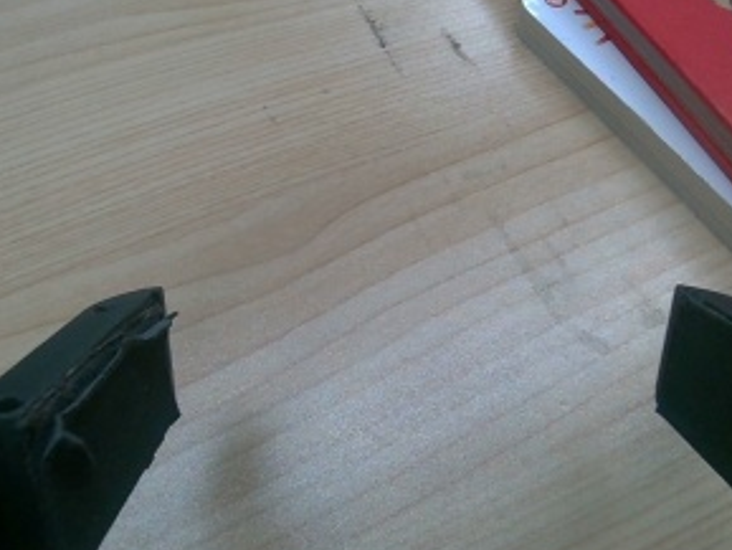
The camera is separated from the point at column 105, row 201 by 6 in.
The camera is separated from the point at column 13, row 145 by 6 in.
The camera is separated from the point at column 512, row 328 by 5 in.
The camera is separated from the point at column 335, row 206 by 6 in.
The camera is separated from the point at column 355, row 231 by 6 in.
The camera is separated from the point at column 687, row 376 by 3 in.
